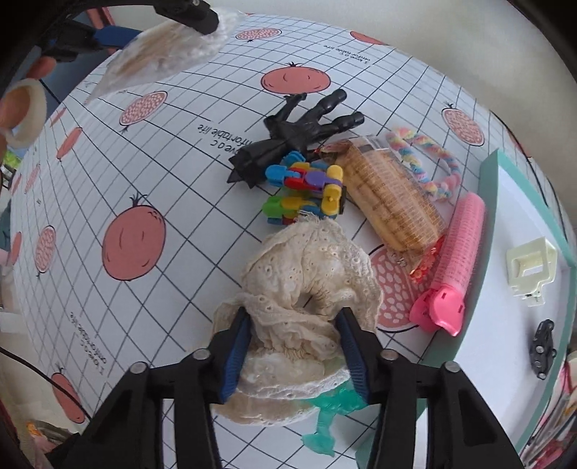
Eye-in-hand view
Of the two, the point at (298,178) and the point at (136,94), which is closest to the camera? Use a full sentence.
Between the point at (298,178) and the point at (136,94), the one more in the foreground is the point at (298,178).

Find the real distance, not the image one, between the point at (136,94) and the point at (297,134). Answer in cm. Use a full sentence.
Measured point to point, the point at (136,94) and the point at (297,134) are 27.0 cm apart.

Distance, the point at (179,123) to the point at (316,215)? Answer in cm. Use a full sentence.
Taking depth into account, the point at (179,123) and the point at (316,215) are 17.0 cm apart.

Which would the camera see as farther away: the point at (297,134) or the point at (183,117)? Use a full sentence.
Of the two, the point at (297,134) and the point at (183,117), the farther is the point at (183,117).

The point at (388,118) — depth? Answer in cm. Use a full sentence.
The distance between the camera and the point at (388,118) comes out to 16.4 cm.

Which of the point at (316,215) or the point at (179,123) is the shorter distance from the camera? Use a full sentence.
From the camera's viewpoint, the closer of the point at (316,215) and the point at (179,123) is the point at (316,215).

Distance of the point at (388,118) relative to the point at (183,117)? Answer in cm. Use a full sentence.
The segment joining the point at (183,117) and the point at (388,118) has a length of 19.6 cm.

